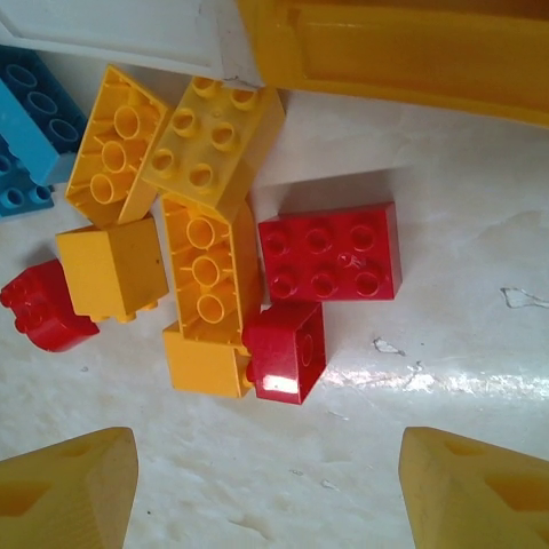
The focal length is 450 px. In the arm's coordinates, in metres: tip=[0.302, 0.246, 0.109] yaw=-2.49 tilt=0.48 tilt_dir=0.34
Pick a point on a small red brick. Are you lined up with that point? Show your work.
Small red brick: pixel (286, 352)
Where the gripper would land: (378, 298)
Error right in the picture ~ -0.026 m
Error up in the picture ~ -0.014 m
Picture right, in the arm's axes = (cos(yaw), sin(yaw)) = (cos(-2.49), sin(-2.49)) = (-0.795, -0.606)
Picture up, in the arm's axes = (-sin(yaw), cos(yaw)) = (0.606, -0.795)
Move = error right * picture right + error up * picture up = -0.026 * (-0.795, -0.606) + (-0.014) * (0.606, -0.795) = (0.012, 0.027) m
New position = tip + move = (0.302, 0.246) + (0.012, 0.027) = (0.314, 0.273) m
Length of the move = sqrt(0.012**2 + 0.027**2) = 0.030 m
Lined up (within 0.02 m)? 0.030 >= 0.02, so no
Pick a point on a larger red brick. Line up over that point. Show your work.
Larger red brick: pixel (332, 252)
Where the gripper would land: (378, 298)
Error right in the picture ~ -0.013 m
Error up in the picture ~ 0.023 m
Picture right, in the arm's axes = (cos(yaw), sin(yaw)) = (cos(-2.49), sin(-2.49)) = (-0.795, -0.606)
Picture up, in the arm's axes = (-sin(yaw), cos(yaw)) = (0.606, -0.795)
Move = error right * picture right + error up * picture up = -0.013 * (-0.795, -0.606) + 0.023 * (0.606, -0.795) = (0.024, -0.010) m
New position = tip + move = (0.302, 0.246) + (0.024, -0.010) = (0.326, 0.236) m
Length of the move = sqrt(0.024**2 + (-0.010)**2) = 0.026 m
Lined up to begin with (within 0.02 m)? 0.026 >= 0.02, so no
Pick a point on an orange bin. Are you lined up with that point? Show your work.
Orange bin: pixel (437, 52)
Where the gripper would land: (378, 298)
Error right in the picture ~ 0.019 m
Error up in the picture ~ 0.082 m
Picture right, in the arm's axes = (cos(yaw), sin(yaw)) = (cos(-2.49), sin(-2.49)) = (-0.795, -0.606)
Picture up, in the arm's axes = (-sin(yaw), cos(yaw)) = (0.606, -0.795)
Move = error right * picture right + error up * picture up = 0.019 * (-0.795, -0.606) + 0.082 * (0.606, -0.795) = (0.035, -0.077) m
New position = tip + move = (0.302, 0.246) + (0.035, -0.077) = (0.337, 0.169) m
Length of the move = sqrt(0.035**2 + (-0.077)**2) = 0.085 m
Lined up (within 0.02 m)? 0.085 >= 0.02, so no
